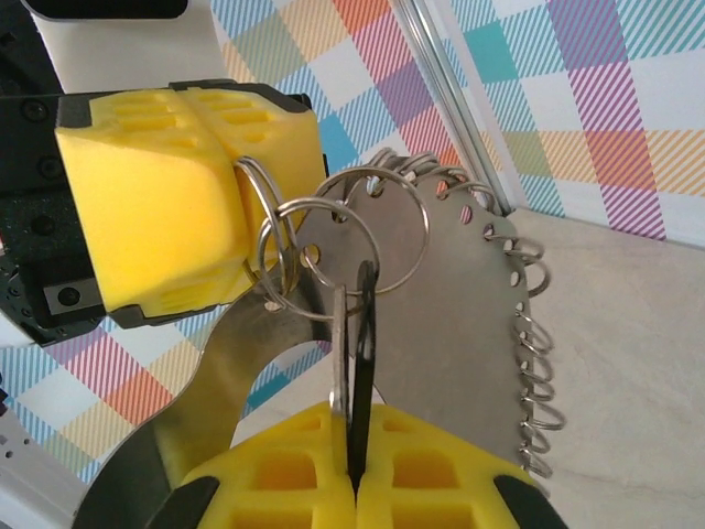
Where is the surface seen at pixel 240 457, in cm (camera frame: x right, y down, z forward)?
(-1.7, 3.1, 7.0)

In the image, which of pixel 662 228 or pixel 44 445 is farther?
pixel 44 445

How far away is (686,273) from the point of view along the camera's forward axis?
526 millimetres

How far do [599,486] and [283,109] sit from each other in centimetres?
45.6

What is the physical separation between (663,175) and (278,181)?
619 millimetres

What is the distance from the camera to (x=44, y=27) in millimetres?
117

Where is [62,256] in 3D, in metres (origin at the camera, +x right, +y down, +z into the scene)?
(-0.083, -0.003, 0.125)

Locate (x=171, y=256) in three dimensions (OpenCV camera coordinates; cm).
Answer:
(-2.9, -0.2, 7.1)

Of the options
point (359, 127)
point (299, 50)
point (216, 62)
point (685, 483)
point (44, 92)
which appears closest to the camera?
point (216, 62)

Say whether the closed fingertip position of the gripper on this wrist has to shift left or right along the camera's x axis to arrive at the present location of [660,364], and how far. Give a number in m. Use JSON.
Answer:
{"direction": "right", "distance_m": 0.331}

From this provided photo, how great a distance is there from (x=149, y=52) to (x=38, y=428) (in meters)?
0.805

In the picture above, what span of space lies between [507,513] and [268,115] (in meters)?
0.085

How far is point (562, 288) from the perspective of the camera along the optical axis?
2.020ft

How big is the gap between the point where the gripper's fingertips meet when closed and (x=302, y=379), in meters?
0.695

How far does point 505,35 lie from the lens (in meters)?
0.610

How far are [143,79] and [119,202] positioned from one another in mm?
78

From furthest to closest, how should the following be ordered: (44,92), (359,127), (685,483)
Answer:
1. (359,127)
2. (685,483)
3. (44,92)

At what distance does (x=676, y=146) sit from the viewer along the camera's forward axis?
495 mm

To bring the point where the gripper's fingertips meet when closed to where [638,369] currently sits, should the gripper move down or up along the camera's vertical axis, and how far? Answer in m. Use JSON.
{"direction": "down", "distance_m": 0.077}

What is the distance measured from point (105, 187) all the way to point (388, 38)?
769 mm

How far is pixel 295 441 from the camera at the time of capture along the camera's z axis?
7.5 centimetres

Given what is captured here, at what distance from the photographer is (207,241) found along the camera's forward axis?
2.65 inches

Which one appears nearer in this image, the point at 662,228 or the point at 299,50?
the point at 662,228

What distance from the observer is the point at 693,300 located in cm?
49.5

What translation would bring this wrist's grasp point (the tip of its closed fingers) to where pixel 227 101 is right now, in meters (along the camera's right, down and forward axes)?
(-0.030, -0.074, 0.008)

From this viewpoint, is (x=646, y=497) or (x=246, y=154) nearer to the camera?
(x=246, y=154)

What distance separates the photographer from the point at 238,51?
0.662m
